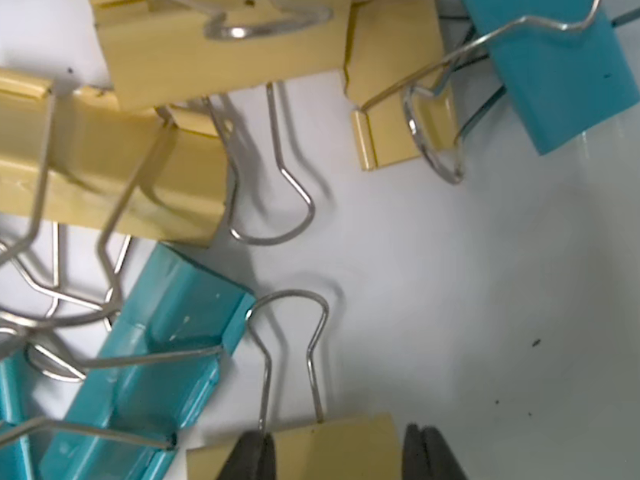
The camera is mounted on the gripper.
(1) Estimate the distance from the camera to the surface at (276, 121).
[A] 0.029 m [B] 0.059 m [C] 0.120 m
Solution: C
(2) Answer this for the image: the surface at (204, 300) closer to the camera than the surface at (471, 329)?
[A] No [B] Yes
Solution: B
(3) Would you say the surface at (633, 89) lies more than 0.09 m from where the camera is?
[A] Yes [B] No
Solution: A
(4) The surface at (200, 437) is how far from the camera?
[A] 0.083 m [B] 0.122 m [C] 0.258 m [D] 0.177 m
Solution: B
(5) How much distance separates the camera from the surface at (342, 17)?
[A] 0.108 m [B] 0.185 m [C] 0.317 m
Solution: A
